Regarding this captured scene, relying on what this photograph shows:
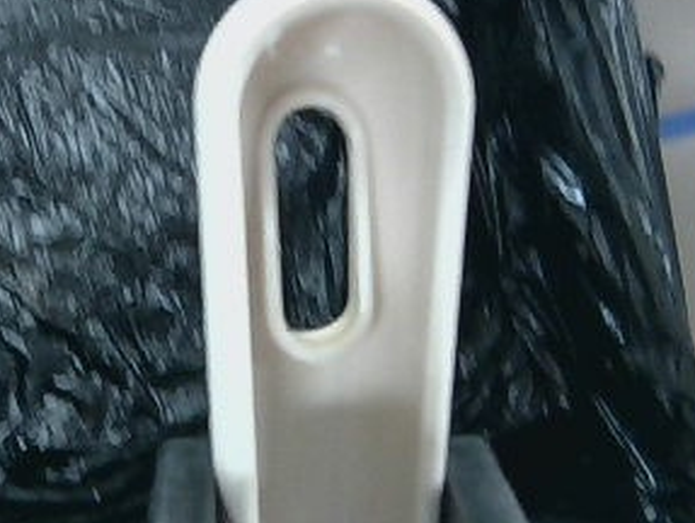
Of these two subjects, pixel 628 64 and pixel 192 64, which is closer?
pixel 628 64

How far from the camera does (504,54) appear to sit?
0.368 metres

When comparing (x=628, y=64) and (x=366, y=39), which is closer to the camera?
(x=366, y=39)

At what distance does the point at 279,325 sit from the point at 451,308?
2.3cm

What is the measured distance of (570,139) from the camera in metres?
0.350

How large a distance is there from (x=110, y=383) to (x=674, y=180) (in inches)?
9.17

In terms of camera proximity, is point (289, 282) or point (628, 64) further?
point (289, 282)

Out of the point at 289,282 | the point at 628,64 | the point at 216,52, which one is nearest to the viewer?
the point at 216,52

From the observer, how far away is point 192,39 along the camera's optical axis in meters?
0.390

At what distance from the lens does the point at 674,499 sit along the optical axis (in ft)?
1.204

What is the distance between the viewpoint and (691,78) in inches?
17.84

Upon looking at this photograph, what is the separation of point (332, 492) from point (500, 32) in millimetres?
240

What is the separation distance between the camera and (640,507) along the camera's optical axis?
380 mm

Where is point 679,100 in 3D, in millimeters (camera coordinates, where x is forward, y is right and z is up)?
(454, 129, 63)

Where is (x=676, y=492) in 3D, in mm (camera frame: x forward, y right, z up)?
(367, 102, -72)

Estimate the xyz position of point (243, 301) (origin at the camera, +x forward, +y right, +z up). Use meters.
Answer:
(0.137, -0.013, -0.005)

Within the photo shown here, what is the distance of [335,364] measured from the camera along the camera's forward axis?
15.1 cm

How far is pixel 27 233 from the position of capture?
1.273 ft

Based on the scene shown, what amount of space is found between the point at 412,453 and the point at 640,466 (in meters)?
0.249

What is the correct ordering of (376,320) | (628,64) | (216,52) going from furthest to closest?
(628,64)
(376,320)
(216,52)

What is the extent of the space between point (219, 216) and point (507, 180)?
278 millimetres

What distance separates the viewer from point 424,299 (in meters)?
0.144

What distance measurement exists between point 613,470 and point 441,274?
275mm
